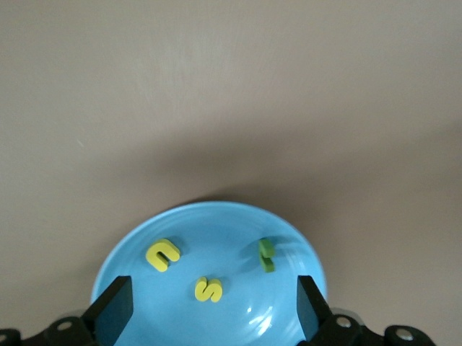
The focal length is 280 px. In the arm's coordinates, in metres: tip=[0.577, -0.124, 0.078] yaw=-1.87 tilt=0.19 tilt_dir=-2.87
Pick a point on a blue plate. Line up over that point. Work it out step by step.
Blue plate: at (215, 234)
Spot straight below the gripper: (211, 227)
Offset right in the image: about 0.003 m
Offset up in the image: about -0.007 m
Image right, in the arm's axes = (cos(yaw), sin(yaw)) = (cos(-1.87), sin(-1.87)) = (-0.295, -0.956)
Image up, in the arm's axes = (-sin(yaw), cos(yaw)) = (0.956, -0.295)
Move = offset right * image right + offset up * image up = 0.003 * (-0.295, -0.956) + (-0.007) * (0.956, -0.295) = (-0.008, -0.001) m
New position = tip + move = (0.577, -0.124) + (-0.008, -0.001) = (0.569, -0.125) m
Distance to move = sqrt((-0.008)^2 + (-0.001)^2) = 0.008 m
Lined up to begin with (within 0.02 m)? 0.008 < 0.02, so yes
